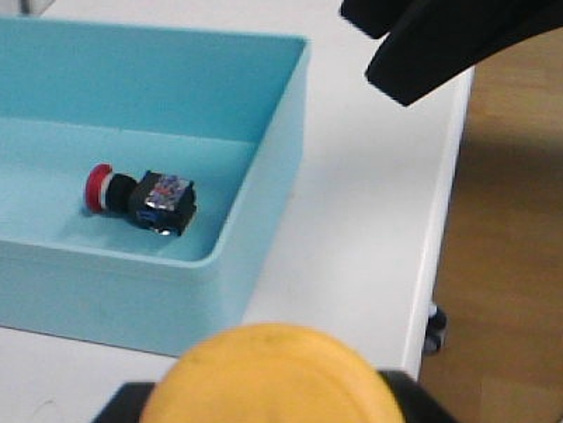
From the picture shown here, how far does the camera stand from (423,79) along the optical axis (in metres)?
0.241

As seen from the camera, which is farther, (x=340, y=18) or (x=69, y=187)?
(x=340, y=18)

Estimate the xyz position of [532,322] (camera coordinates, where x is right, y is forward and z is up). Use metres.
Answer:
(0.461, 1.265, -0.204)

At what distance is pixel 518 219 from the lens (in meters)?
1.458

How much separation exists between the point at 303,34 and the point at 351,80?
0.102 meters

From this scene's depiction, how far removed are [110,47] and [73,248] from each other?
24.8cm

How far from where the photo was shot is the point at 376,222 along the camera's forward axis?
1.654 feet

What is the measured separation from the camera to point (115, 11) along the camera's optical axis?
774 mm

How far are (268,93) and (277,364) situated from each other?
473 millimetres

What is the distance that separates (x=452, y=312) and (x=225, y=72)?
887 millimetres

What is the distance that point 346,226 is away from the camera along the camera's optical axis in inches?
19.79

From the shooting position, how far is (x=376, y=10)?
0.286 meters

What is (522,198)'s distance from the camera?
150.7 centimetres

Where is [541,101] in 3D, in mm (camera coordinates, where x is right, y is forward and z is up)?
(657, 1758, 277)

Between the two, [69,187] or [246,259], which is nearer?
[246,259]

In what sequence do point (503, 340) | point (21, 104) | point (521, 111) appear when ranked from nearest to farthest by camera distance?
point (21, 104)
point (503, 340)
point (521, 111)

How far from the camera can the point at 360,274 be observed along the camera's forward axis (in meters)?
0.468

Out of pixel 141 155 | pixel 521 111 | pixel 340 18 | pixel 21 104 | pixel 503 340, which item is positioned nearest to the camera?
pixel 141 155

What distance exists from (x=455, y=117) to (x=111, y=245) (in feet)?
0.999

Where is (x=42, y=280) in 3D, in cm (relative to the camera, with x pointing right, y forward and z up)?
(-13.7, 39.5, -3.9)

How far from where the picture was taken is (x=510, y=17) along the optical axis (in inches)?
8.81

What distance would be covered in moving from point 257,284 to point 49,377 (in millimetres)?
144

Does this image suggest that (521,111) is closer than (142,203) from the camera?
No
